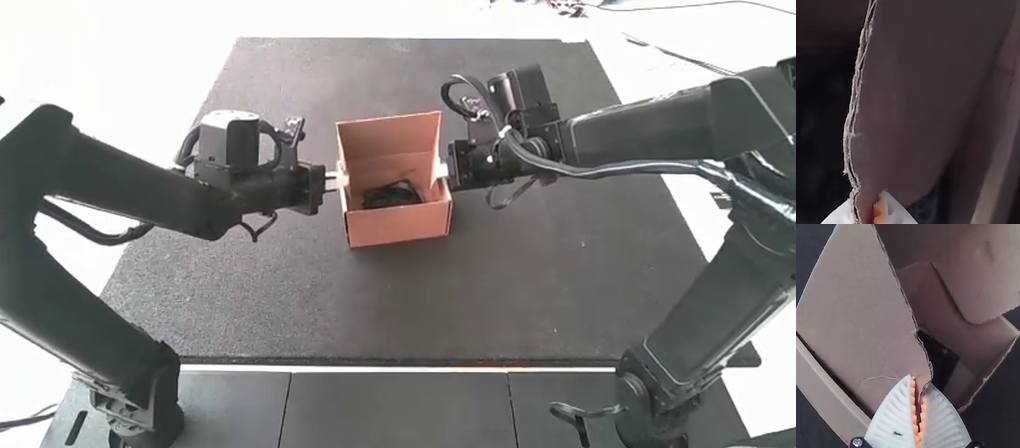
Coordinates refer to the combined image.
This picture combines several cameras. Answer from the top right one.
Need to know the nearer one: the spot at (799, 29) or the spot at (1012, 23).
the spot at (1012, 23)
How far into the scene is the fan @ (809, 131), counting from the camera (centimeters)?
26.2 cm
What distance separates the spot at (824, 120) from the camera (centimeters)?
26.3 cm
How far back from the lens is the spot at (804, 94) (centimeters)?
27.3 cm
Say the depth of the spot at (810, 181). [centimeters]
25.1 cm
